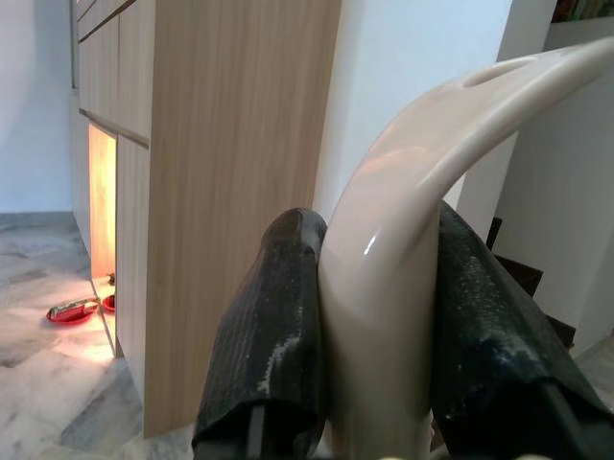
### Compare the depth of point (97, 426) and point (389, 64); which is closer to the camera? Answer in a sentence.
In this photo, of point (97, 426) and point (389, 64), the one closer to the camera is point (389, 64).

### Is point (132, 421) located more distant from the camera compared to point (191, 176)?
yep

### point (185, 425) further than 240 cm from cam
nope

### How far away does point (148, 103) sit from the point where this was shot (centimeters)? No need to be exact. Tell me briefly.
From the lens, point (148, 103) is about 78 cm away.

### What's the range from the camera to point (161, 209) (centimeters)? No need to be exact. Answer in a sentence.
The estimated depth of point (161, 209) from the camera is 83 cm.

